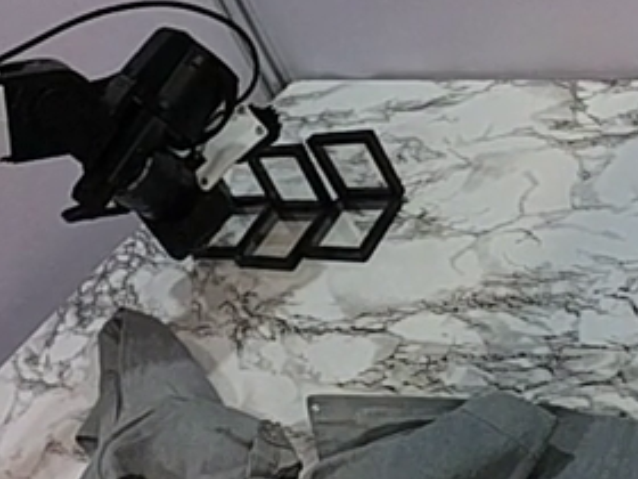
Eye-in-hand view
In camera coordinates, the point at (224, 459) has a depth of 17 inches.
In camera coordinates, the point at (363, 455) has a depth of 16 inches.
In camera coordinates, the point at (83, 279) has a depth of 35 inches.
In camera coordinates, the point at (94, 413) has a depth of 24 inches.
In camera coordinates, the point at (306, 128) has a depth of 34 inches.
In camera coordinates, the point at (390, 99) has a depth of 32 inches.
